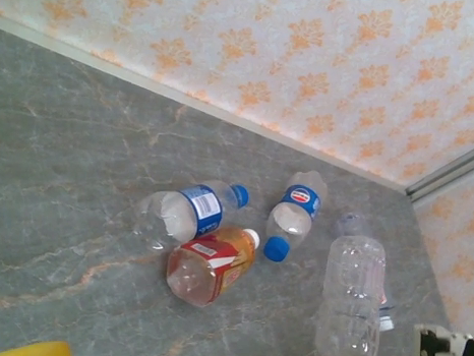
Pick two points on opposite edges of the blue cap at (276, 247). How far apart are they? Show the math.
True span: about 3.3 cm
Opposite edges: (271, 259), (282, 237)
Span in the image = sqrt((282 - 271)^2 + (259 - 237)^2) = 25 px
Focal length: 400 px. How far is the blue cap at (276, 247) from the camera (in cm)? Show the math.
Depth = focal length * true span / span in the image = 400 * 3.3 / 25 = 52.8 cm
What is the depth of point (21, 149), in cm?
40.0
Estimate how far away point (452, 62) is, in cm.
61.7
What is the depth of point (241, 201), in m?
0.509
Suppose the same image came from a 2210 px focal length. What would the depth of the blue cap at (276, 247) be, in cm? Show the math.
Depth = focal length * true span / span in the image = 2210 * 3.3 / 25 = 291.7 cm
